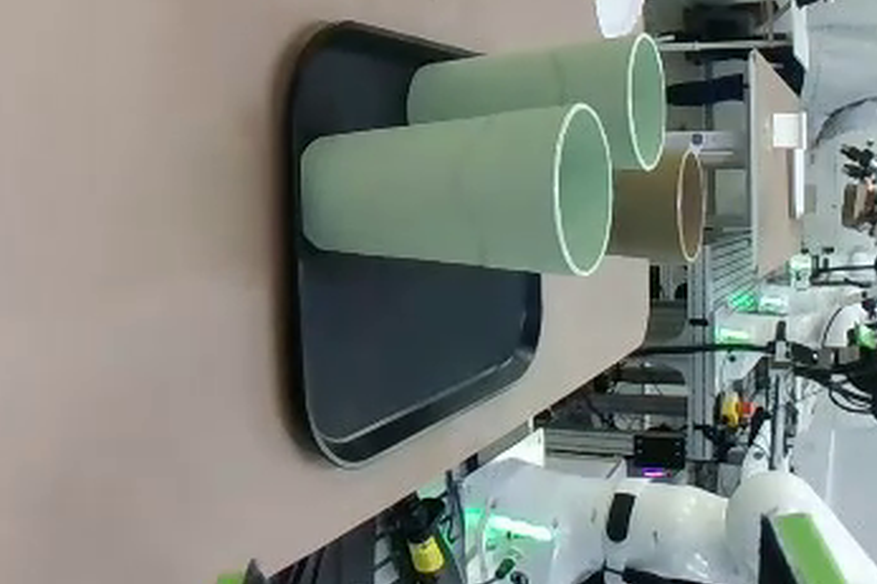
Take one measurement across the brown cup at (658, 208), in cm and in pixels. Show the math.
Physical size ≈ 7.8 cm
Edge pixels: (654, 260), (663, 154)
Apparent size = sqrt((663 - 654)^2 + (260 - 154)^2) = 106 px
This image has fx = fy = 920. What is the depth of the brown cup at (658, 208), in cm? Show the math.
Distance from the camera = focal length * physical size / apparent size = 920 * 7.8 / 106 = 67.7 cm
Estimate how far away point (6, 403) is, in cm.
31.4
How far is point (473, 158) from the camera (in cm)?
44.1
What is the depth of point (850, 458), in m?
2.14
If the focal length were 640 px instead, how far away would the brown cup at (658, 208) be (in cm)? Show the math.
Distance from the camera = focal length * physical size / apparent size = 640 * 7.8 / 106 = 47.1 cm
